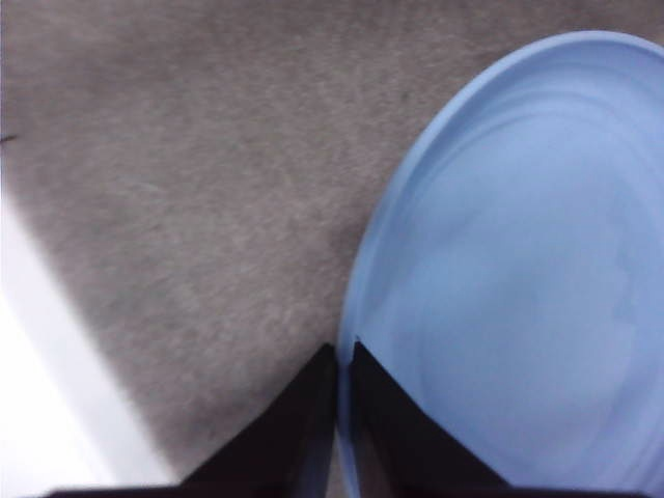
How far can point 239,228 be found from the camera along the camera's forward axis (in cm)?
16.9

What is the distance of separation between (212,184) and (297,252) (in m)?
0.04

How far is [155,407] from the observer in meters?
0.16

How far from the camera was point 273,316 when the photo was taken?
17.0cm

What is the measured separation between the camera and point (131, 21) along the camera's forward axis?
0.17m

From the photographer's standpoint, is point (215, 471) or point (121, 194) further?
point (121, 194)

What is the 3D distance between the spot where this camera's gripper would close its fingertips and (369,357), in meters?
0.01

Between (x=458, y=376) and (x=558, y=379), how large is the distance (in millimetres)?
43

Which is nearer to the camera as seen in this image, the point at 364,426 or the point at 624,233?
the point at 364,426

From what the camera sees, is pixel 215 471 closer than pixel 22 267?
Yes

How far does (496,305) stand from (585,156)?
0.06 meters

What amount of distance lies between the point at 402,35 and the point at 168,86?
3.49 inches

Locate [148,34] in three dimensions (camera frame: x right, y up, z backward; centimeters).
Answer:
(-6.8, 7.5, -16.6)

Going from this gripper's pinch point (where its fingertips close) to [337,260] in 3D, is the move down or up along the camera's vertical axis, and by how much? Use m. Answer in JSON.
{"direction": "up", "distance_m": 0.025}

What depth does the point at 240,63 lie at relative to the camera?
17.1 cm

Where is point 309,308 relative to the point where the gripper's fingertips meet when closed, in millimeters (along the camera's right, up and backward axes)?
(-12, 7, -49)

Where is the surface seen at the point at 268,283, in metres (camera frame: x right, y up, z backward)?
(-0.026, -0.013, -0.170)

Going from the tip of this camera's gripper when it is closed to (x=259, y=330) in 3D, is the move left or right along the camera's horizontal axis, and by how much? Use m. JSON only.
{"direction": "left", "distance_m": 0.030}

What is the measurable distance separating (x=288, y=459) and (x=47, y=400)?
0.13 m

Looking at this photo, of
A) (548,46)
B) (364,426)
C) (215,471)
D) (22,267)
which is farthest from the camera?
(22,267)

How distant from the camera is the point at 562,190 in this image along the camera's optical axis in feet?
0.52

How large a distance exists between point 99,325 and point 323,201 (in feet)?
0.29

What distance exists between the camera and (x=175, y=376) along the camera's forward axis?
165 millimetres

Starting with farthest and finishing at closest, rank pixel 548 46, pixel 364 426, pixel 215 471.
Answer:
pixel 548 46
pixel 364 426
pixel 215 471

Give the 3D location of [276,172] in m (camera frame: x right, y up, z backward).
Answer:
(-0.023, 0.027, -0.171)

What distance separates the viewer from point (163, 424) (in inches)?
6.49

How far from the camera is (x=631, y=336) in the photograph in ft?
0.57
